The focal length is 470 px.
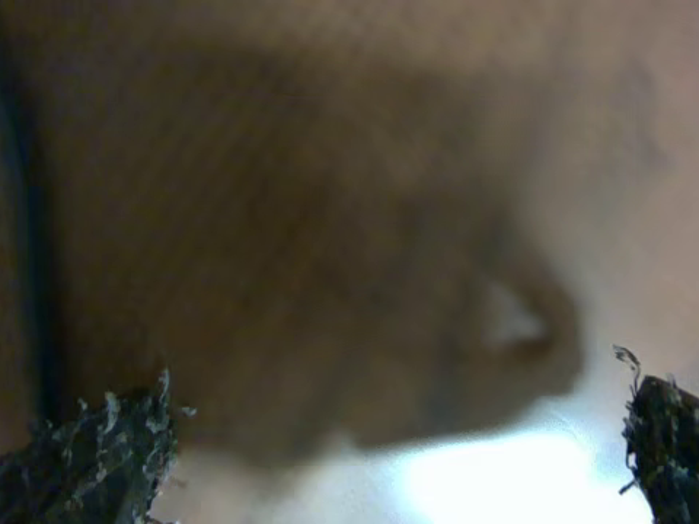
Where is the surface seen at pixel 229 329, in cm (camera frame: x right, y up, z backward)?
(-2.5, -1.4, -10.2)

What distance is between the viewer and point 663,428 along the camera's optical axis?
8.0cm

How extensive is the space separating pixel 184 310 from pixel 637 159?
0.346 feet

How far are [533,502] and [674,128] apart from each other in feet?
0.30

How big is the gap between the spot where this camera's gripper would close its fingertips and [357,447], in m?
0.01

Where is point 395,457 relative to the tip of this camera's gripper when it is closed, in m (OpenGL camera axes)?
(0.004, -0.009, -0.011)

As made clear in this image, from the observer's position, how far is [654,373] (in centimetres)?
10.6

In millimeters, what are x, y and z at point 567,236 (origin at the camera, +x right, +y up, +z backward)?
(49, 6, -104)

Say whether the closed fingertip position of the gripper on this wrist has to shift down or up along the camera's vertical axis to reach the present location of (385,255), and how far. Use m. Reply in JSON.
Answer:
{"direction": "up", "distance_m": 0.036}

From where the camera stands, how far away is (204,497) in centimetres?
10.5

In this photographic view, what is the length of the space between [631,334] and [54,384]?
0.13 m

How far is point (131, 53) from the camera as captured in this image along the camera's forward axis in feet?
0.32

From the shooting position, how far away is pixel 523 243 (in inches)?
4.05

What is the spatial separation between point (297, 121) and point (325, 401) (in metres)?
0.06

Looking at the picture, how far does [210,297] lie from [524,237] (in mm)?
69

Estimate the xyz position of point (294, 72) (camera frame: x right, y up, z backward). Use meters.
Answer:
(-0.011, 0.039, -0.098)

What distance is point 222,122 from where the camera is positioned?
0.10 meters

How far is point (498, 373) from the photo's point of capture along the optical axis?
10.5 cm

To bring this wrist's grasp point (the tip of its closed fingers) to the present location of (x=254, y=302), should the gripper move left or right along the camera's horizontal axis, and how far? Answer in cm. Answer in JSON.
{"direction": "left", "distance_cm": 2.7}

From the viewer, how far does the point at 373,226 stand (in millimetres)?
101

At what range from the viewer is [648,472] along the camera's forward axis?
8.5 cm

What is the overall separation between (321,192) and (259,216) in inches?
0.54
